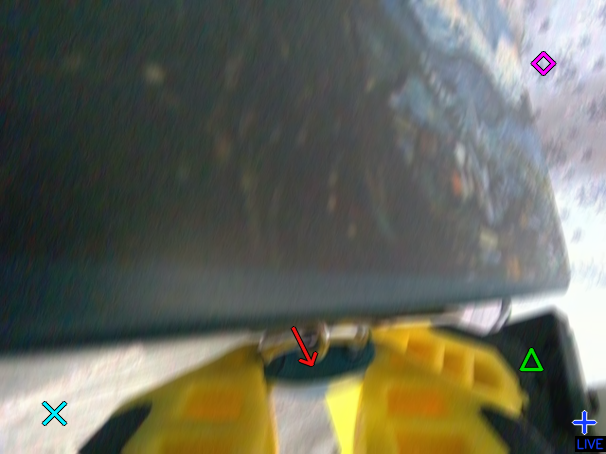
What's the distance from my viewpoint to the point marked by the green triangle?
Roughly 14.7 cm from the viewpoint.

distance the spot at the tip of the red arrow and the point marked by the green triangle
About 11.4 cm.

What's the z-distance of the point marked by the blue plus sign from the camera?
Close to 12.7 cm.

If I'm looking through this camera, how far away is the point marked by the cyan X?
Somewhere near 11.5 cm.

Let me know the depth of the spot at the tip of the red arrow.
It's roughly 8.0 cm from the lens.

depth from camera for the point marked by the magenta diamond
Close to 51.3 cm.

